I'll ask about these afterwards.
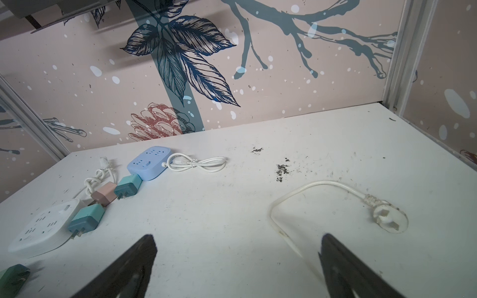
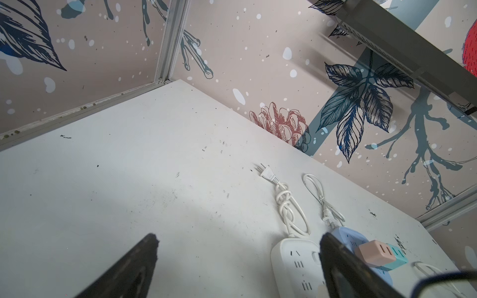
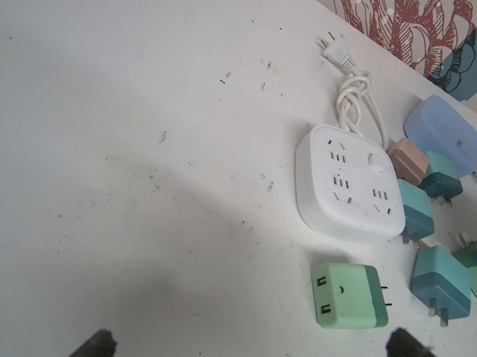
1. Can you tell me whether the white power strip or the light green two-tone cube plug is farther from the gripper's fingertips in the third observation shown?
The white power strip.
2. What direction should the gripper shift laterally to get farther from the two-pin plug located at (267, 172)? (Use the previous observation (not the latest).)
Left.
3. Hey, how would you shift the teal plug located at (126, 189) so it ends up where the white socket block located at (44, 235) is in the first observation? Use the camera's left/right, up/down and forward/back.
Left 4 in, then down 3 in, then back 3 in.
